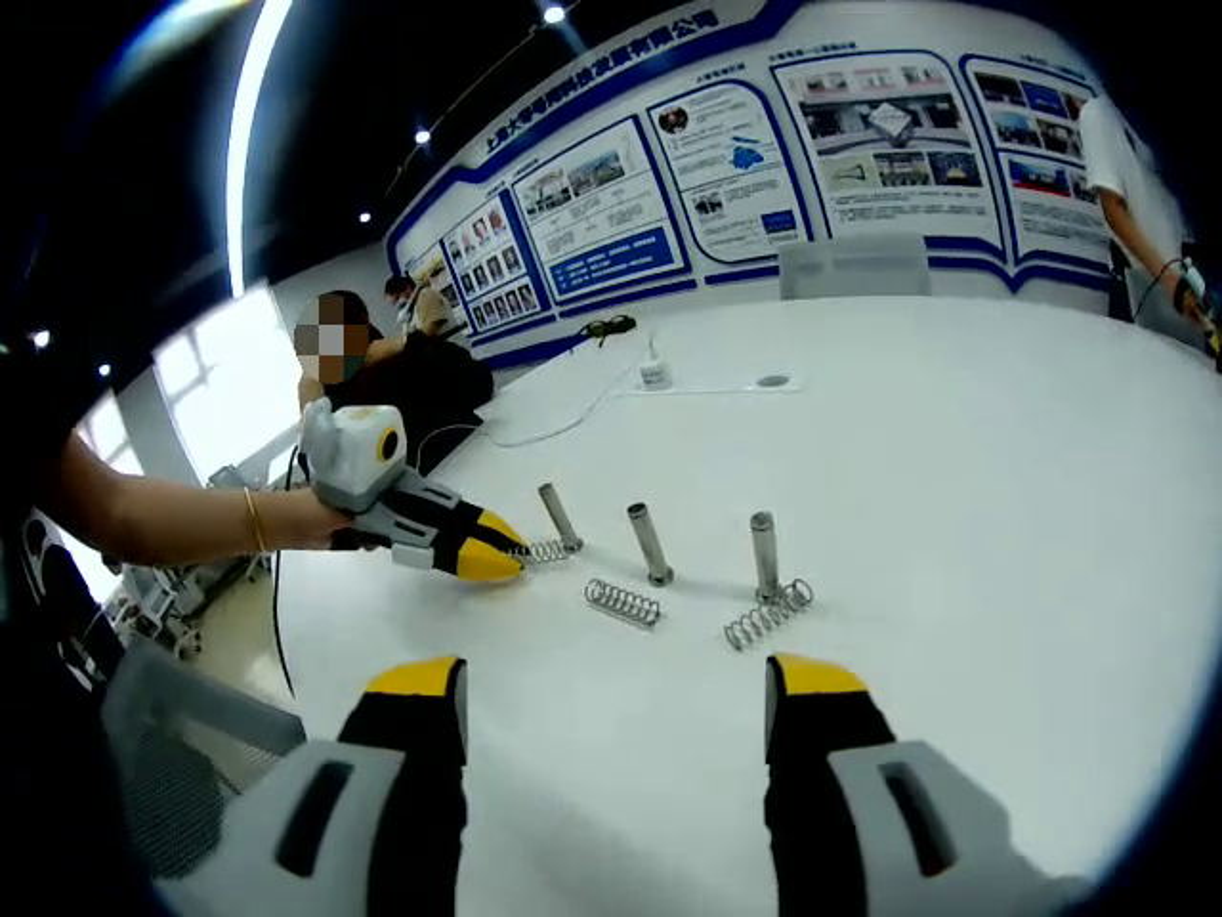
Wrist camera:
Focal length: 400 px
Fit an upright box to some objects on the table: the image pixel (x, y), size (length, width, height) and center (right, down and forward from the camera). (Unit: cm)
1. metal pin: [762, 526]; [1.4, 0.8, 5.6]; [8.1, 5.5, 19.6] cm

